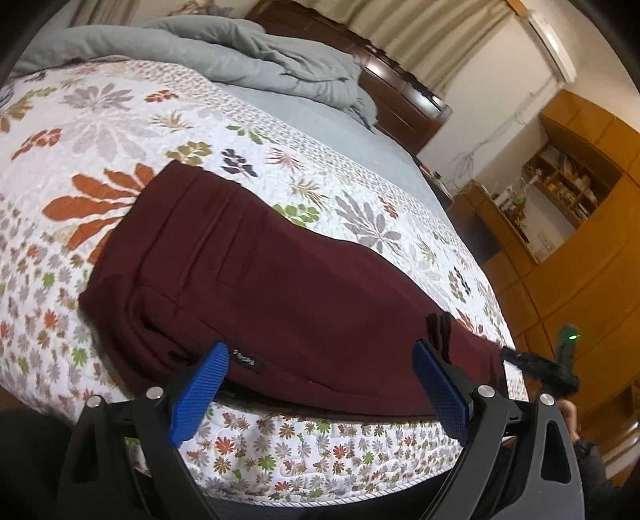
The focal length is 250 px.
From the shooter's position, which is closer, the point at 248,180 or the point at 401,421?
the point at 401,421

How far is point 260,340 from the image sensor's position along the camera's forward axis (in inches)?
6.45

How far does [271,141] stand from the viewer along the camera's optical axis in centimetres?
48.1

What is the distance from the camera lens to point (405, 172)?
3.444 ft

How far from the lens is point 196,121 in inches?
13.47

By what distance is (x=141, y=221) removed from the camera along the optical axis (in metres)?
0.154

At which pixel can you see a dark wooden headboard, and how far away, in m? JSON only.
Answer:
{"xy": [400, 100], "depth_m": 1.467}

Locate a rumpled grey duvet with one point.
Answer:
[239,52]

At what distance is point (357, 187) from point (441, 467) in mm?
589

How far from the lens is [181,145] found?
0.898ft

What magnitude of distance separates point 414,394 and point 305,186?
37.2cm

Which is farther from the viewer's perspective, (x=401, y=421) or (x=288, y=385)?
(x=401, y=421)

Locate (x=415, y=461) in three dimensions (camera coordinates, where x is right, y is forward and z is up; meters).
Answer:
(0.111, 0.204, -0.218)

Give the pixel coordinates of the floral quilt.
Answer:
(100, 119)

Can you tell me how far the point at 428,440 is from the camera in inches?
8.89

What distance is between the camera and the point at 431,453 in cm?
22.0

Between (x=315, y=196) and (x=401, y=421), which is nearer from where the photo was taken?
(x=401, y=421)

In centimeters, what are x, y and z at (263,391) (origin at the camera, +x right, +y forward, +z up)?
(-3.5, 13.8, -7.4)

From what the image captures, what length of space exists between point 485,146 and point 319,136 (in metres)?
2.062

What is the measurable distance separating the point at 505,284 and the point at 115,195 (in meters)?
2.027
